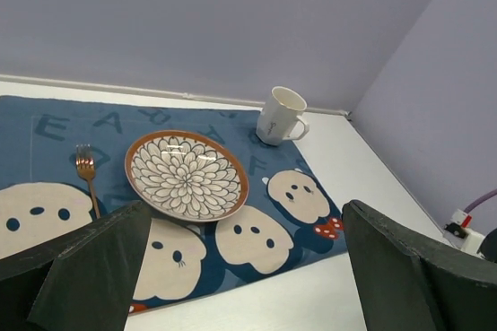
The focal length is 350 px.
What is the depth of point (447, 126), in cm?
86.1
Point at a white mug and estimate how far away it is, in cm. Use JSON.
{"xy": [284, 108], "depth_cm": 71.1}
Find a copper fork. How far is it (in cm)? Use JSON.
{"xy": [84, 160], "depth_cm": 54.3}
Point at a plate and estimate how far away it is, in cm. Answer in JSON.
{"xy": [182, 173], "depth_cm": 60.2}
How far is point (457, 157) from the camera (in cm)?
84.1
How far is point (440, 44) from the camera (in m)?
0.870
